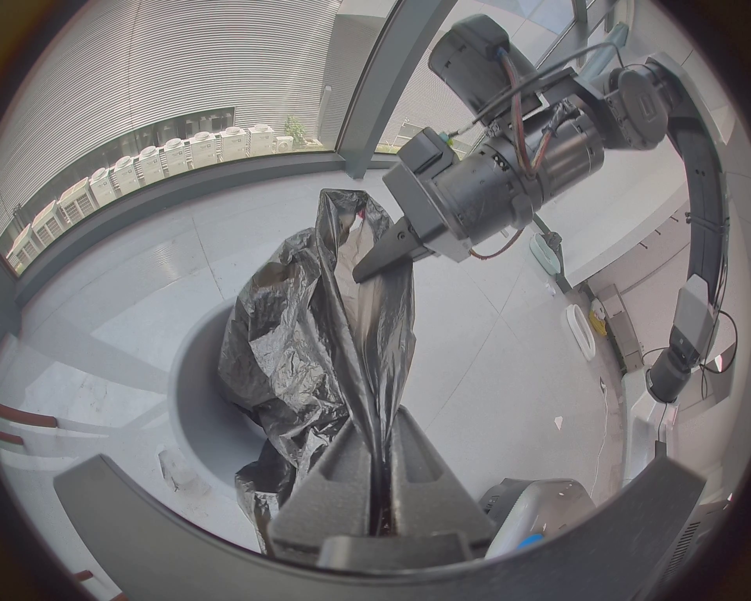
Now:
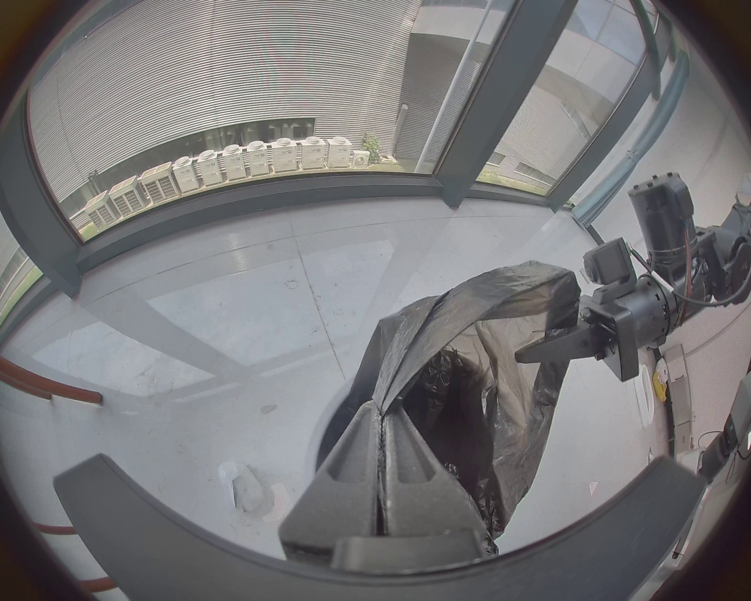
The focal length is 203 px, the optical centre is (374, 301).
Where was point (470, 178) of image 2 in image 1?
[369, 148]
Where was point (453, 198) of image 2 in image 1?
[355, 171]
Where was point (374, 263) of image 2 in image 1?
[272, 240]
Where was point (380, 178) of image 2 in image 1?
[284, 159]
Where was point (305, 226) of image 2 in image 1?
[205, 216]
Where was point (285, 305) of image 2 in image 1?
[190, 292]
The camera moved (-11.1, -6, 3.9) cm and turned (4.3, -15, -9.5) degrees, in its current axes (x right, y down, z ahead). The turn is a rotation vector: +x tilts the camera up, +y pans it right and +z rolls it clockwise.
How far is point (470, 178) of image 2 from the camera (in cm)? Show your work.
Same point in image 1: (369, 148)
Lens distortion: too large to triangulate
Depth ≈ 66.6 cm
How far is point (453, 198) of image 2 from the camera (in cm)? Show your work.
Same point in image 1: (355, 171)
Lens distortion: too large to triangulate
Depth ≈ 75.5 cm
